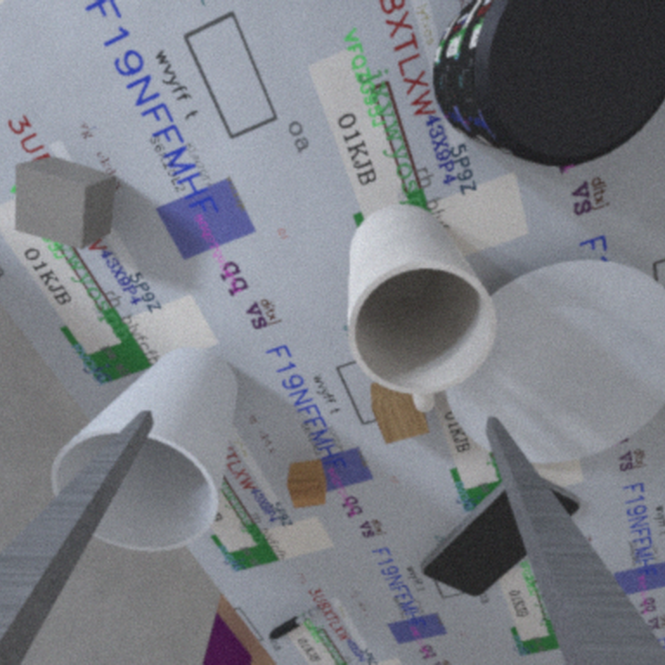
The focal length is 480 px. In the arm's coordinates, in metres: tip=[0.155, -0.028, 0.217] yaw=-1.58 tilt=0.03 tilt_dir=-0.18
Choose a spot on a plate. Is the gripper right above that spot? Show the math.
Plate: pixel (575, 361)
Going straight down, the gripper lands at: (337, 245)
Offset right in the picture ≈ 0.171 m
Offset up in the picture ≈ -0.081 m
Picture right, in the arm's axes = (cos(yaw), sin(yaw)) = (cos(-1.58), sin(-1.58)) = (-0.009, -1.000)
Picture up, in the arm's axes = (-sin(yaw), cos(yaw)) = (1.000, -0.009)
Move = offset right × picture right + offset up × picture up = 0.171 × (-0.009, -1.000) + (-0.081) × (1.000, -0.009) = (-0.083, -0.170) m
Target = tip + move = (0.155, -0.028) + (-0.083, -0.170) = (0.072, -0.198) m
Length of the move = √((-0.083)² + (-0.170)²) = 0.189 m
Lined up (within 0.02 m)? 0.189 ≥ 0.02, so no
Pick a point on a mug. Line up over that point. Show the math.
Mug: pixel (418, 307)
Going straight down, the gripper lands at: (337, 245)
Offset right in the picture ≈ 0.052 m
Offset up in the picture ≈ -0.033 m
Picture right, in the arm's axes = (cos(yaw), sin(yaw)) = (cos(-1.58), sin(-1.58)) = (-0.009, -1.000)
Picture up, in the arm's axes = (-sin(yaw), cos(yaw)) = (1.000, -0.009)
Move = offset right × picture right + offset up × picture up = 0.052 × (-0.009, -1.000) + (-0.033) × (1.000, -0.009) = (-0.033, -0.052) m
Target = tip + move = (0.155, -0.028) + (-0.033, -0.052) = (0.122, -0.080) m
Length of the move = √((-0.033)² + (-0.052)²) = 0.062 m
Lined up before the move (within 0.02 m)? 0.062 ≥ 0.02, so no
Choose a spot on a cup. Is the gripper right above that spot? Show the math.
Cup: pixel (160, 473)
Going straight down, the gripper lands at: (337, 245)
Offset right in the picture ≈ -0.118 m
Offset up in the picture ≈ -0.141 m
Picture right, in the arm's axes = (cos(yaw), sin(yaw)) = (cos(-1.58), sin(-1.58)) = (-0.009, -1.000)
Picture up, in the arm's axes = (-sin(yaw), cos(yaw)) = (1.000, -0.009)
Move = offset right × picture right + offset up × picture up = -0.118 × (-0.009, -1.000) + (-0.141) × (1.000, -0.009) = (-0.140, 0.119) m
Target = tip + move = (0.155, -0.028) + (-0.140, 0.119) = (0.015, 0.091) m
Length of the move = √((-0.140)² + 0.119²) = 0.184 m
Lined up (within 0.02 m)? 0.184 ≥ 0.02, so no
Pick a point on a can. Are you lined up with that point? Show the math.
Can: pixel (558, 73)
Going straight down, the gripper lands at: (337, 245)
Offset right in the picture ≈ 0.082 m
Offset up in the picture ≈ 0.096 m
Picture right, in the arm's axes = (cos(yaw), sin(yaw)) = (cos(-1.58), sin(-1.58)) = (-0.009, -1.000)
Picture up, in the arm's axes = (-sin(yaw), cos(yaw)) = (1.000, -0.009)
Move = offset right × picture right + offset up × picture up = 0.082 × (-0.009, -1.000) + 0.096 × (1.000, -0.009) = (0.095, -0.083) m
Target = tip + move = (0.155, -0.028) + (0.095, -0.083) = (0.250, -0.111) m
Length of the move = √(0.095² + (-0.083)²) = 0.126 m
Lined up (within 0.02 m)? 0.126 ≥ 0.02, so no
